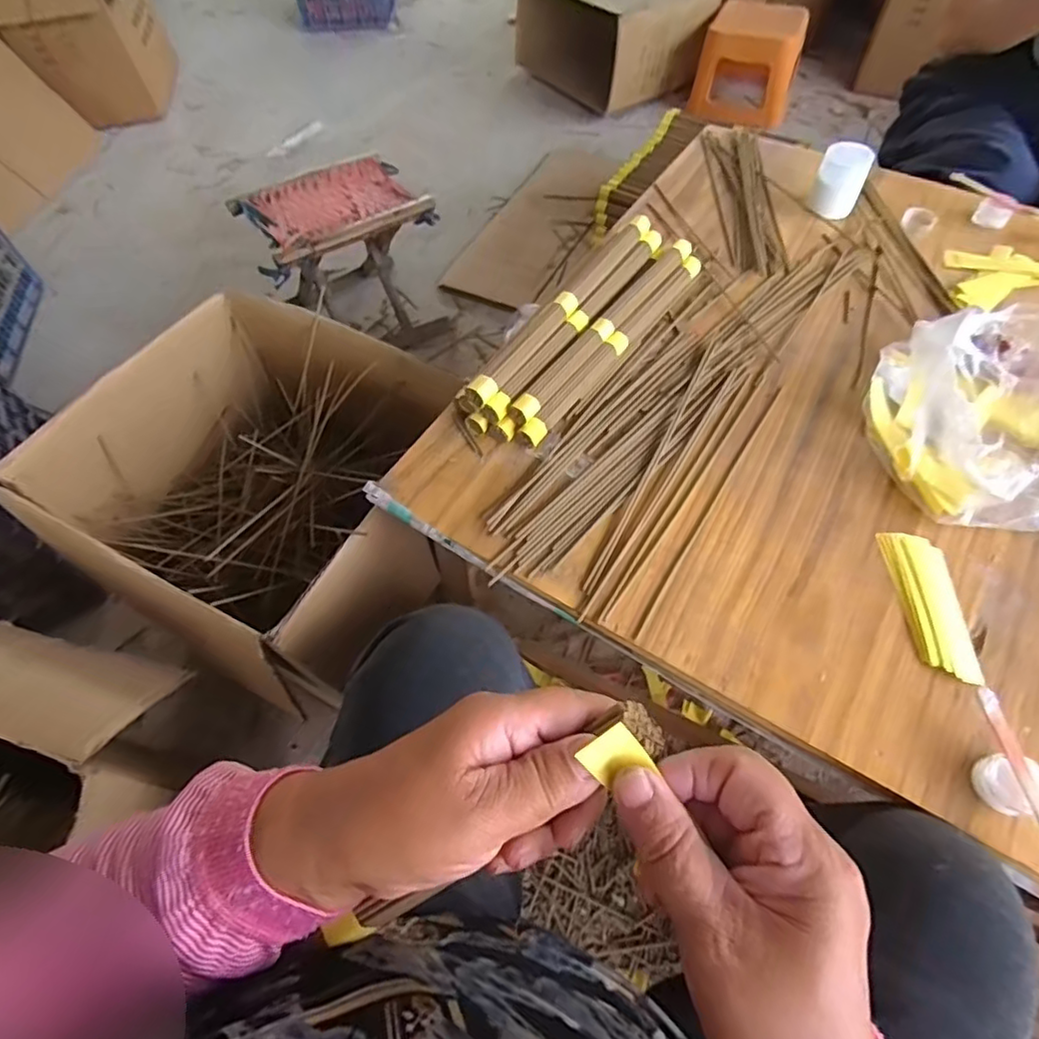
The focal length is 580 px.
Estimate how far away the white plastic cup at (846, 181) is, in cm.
72.3
